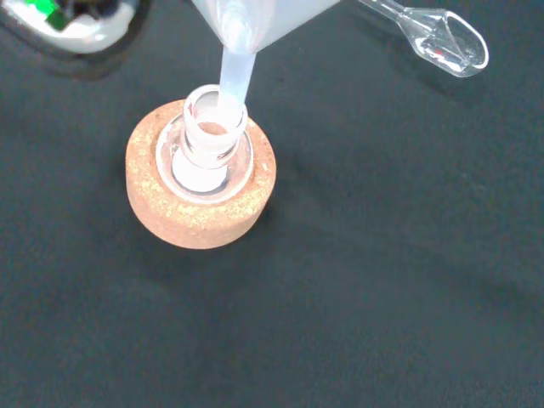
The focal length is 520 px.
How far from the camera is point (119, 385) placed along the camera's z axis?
0.247m

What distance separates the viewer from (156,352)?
25.7cm

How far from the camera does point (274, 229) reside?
0.986 ft

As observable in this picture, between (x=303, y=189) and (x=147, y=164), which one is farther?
(x=303, y=189)

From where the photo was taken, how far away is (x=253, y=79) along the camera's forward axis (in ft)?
1.121

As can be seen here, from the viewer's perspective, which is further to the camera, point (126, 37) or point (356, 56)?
point (356, 56)

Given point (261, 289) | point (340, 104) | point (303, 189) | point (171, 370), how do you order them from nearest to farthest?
point (171, 370)
point (261, 289)
point (303, 189)
point (340, 104)

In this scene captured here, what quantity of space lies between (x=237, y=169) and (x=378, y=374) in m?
0.134

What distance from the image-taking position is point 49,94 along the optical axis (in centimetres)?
30.0

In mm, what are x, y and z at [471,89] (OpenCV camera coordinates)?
(146, -86, 388)

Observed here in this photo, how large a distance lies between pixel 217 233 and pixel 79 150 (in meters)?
0.093

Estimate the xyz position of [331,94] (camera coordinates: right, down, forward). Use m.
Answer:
(0.038, -0.075, 0.353)

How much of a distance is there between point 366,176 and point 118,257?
160 mm

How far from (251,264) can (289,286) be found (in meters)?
0.024

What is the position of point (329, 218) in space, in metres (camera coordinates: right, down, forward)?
(0.033, 0.008, 0.313)

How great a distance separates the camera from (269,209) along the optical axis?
1.002 ft

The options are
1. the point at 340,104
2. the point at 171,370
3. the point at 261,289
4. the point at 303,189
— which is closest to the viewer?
the point at 171,370

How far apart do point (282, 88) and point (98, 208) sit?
14.3 centimetres

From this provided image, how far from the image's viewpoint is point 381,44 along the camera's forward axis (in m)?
0.383

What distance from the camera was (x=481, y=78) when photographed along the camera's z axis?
39.5 cm

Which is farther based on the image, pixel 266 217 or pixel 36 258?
pixel 266 217

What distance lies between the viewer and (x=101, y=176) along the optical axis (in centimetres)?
28.8

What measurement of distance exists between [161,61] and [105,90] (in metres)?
0.041
